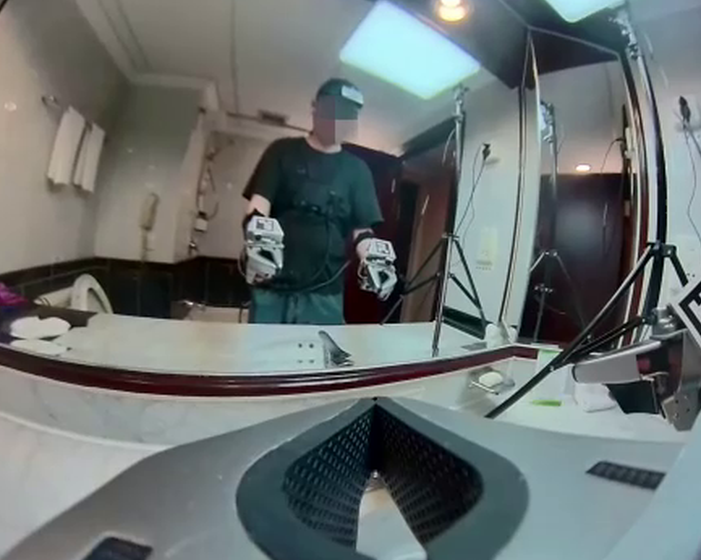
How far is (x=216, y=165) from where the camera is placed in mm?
1866

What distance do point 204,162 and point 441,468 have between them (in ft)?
7.62

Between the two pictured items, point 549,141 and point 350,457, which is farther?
point 549,141

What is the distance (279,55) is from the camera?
3.797 ft

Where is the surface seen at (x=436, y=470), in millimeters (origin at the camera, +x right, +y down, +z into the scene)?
(27, 64, 66)

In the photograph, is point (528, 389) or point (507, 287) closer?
point (528, 389)

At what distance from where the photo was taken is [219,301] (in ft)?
7.10

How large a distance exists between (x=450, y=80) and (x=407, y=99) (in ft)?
3.17

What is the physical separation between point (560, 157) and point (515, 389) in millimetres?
860

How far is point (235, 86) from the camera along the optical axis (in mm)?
1386

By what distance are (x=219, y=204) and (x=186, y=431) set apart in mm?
2075

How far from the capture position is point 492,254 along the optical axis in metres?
0.94

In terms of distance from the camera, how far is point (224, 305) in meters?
2.18

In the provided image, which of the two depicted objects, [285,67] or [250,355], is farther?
[285,67]

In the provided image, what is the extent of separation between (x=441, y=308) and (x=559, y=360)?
0.36 m

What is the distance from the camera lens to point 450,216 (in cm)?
80.4

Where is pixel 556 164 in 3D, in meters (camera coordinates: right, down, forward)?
(0.771, -0.441, 0.685)

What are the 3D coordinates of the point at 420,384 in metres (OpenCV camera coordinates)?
(0.132, 0.203, 0.438)

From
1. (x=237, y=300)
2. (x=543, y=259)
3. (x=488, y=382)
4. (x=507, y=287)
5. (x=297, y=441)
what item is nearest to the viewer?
(x=297, y=441)

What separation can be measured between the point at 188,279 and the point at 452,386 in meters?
2.03

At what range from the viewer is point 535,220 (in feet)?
2.51

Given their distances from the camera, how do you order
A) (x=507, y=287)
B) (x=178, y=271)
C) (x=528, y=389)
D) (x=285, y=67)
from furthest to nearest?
1. (x=178, y=271)
2. (x=285, y=67)
3. (x=507, y=287)
4. (x=528, y=389)

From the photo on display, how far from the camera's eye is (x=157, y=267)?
139.9 cm
